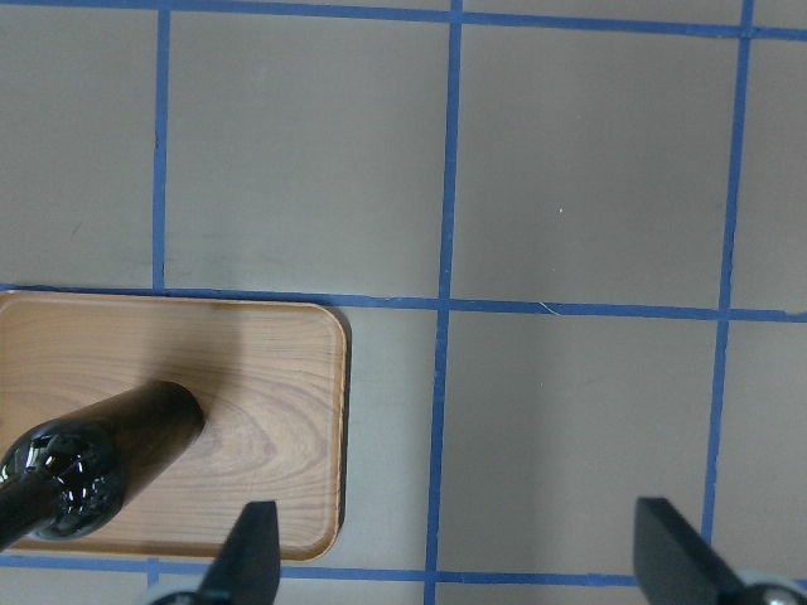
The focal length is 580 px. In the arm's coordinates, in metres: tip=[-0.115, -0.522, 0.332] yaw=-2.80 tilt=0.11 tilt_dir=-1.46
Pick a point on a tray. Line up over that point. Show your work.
Tray: at (261, 364)
Where the gripper would land: (415, 367)
Gap right in the image ≈ -0.133 m
Gap up in the image ≈ 0.005 m
Image right, in the arm's axes = (cos(yaw), sin(yaw)) = (cos(-2.80), sin(-2.80)) = (-0.942, -0.335)
Image up, in the arm's axes = (-sin(yaw), cos(yaw)) = (0.335, -0.942)
Move = gap right × image right + gap up × image up = -0.133 × (-0.942, -0.335) + 0.005 × (0.335, -0.942) = (0.127, 0.040) m
Goal = tip + move = (-0.115, -0.522) + (0.127, 0.040) = (0.012, -0.482) m
Distance to move = √(0.127² + 0.040²) = 0.133 m
Lined up already (within 0.02 m)? 0.133 ≥ 0.02, so no
